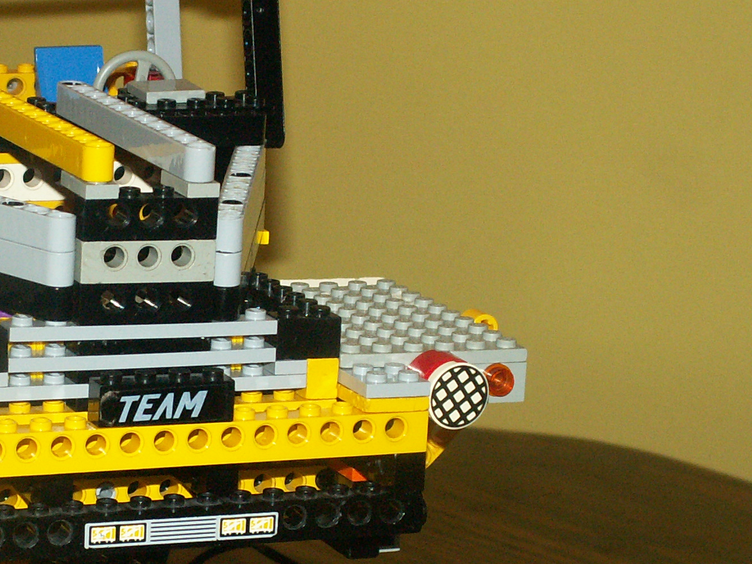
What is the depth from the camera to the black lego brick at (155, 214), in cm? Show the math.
Edges: (75, 213), (216, 213)
Physical size across the line of sight ≈ 3.1 cm
Size in pixels = 216 - 75 = 141 px
Focal length ≈ 3040 px
Distance = focal length · physical size / size in pixels = 3040 · 3.1 / 141 = 66.8 cm
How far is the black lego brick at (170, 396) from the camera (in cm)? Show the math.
Edges: (89, 401), (234, 393)
Physical size across the line of sight ≈ 3.3 cm
Size in pixels = √((234 - 89)² + (401 - 393)²) = 145 px
Distance = focal length · physical size / size in pixels = 3040 · 3.3 / 145 = 69.2 cm
